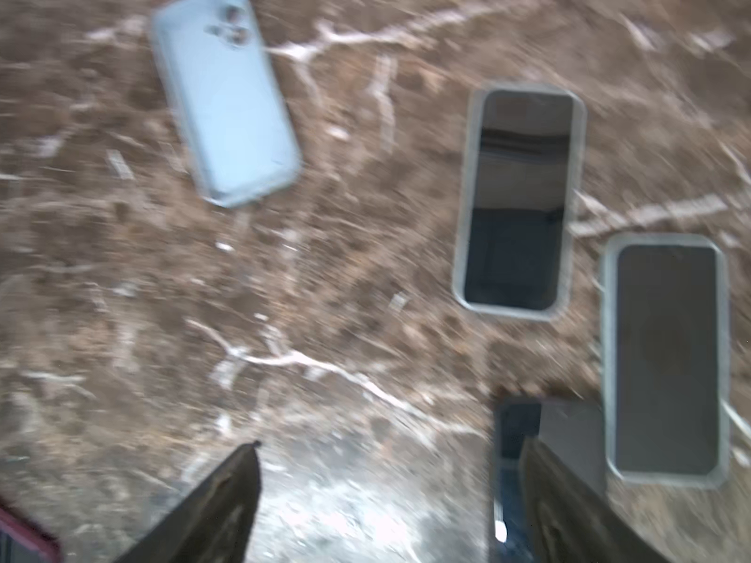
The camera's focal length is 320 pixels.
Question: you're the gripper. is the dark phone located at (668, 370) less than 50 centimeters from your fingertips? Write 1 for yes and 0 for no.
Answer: 1

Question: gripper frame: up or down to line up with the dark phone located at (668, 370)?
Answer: down

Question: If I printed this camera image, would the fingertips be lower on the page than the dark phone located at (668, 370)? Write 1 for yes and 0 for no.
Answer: 1

